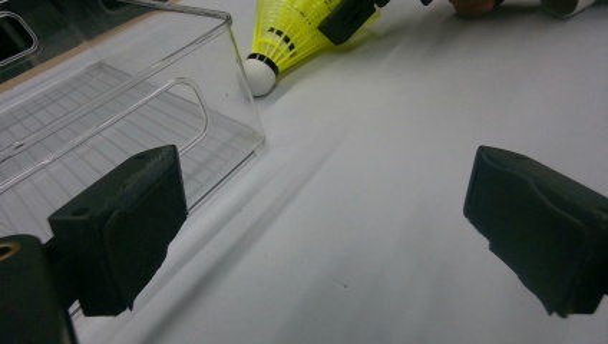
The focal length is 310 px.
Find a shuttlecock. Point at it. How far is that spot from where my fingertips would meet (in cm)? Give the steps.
Where the fingertips would meet: at (331, 177), depth ≈ 11.2 cm
Shuttlecock: at (290, 39), depth ≈ 23.8 cm
Ahead = object depth − fingertip depth = 23.8 − 11.2 = 12.6 cm
Right of the fingertips ≈ -2.0 cm
Down from the fingertips ≈ -10.4 cm
Distance = √(ahead² + right² + down²) = √(12.6² + (-2.0)² + (-10.4)²) = 16.5 cm
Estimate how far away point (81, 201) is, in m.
0.07
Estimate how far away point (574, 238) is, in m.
0.06
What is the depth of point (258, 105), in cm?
23.1
